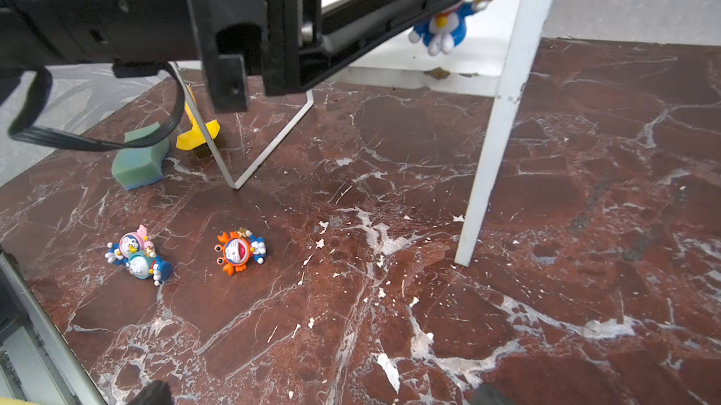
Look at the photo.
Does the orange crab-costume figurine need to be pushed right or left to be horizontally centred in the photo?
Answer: right
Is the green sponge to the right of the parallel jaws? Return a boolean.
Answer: False
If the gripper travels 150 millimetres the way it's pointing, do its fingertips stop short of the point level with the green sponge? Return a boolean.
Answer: True
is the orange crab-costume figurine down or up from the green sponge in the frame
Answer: down
